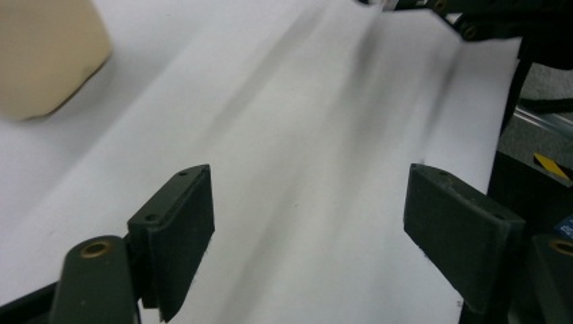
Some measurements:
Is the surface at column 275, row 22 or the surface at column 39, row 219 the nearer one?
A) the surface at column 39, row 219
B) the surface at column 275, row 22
A) the surface at column 39, row 219
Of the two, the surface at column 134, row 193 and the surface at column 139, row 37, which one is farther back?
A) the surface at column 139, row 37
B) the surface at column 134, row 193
A) the surface at column 139, row 37
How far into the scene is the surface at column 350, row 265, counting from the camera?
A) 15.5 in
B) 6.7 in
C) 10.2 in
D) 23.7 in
B) 6.7 in
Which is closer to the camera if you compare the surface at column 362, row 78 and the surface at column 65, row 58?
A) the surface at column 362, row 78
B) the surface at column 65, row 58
B) the surface at column 65, row 58
